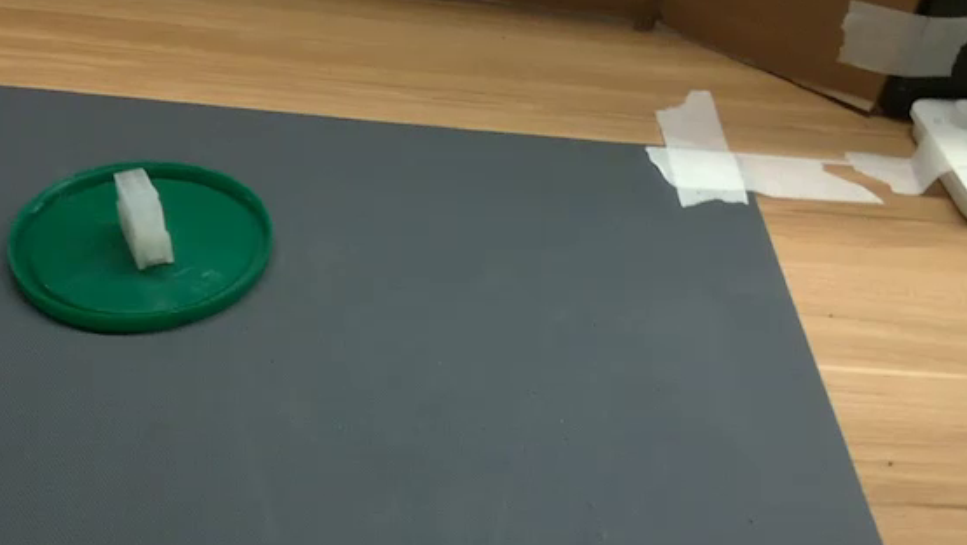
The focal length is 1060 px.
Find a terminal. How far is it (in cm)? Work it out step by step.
Position in the image: (140, 219)
Opposite edges: (129, 169), (154, 265)
Apparent span = √((154 − 129)² + (265 − 169)²) = 99 px
Real span ≈ 3.5 cm
Depth = focal length × real span / apparent span = 1060 × 3.5 / 99 = 37.5 cm
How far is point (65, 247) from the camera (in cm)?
37.2
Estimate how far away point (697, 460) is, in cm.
33.7
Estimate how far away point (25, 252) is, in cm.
36.6
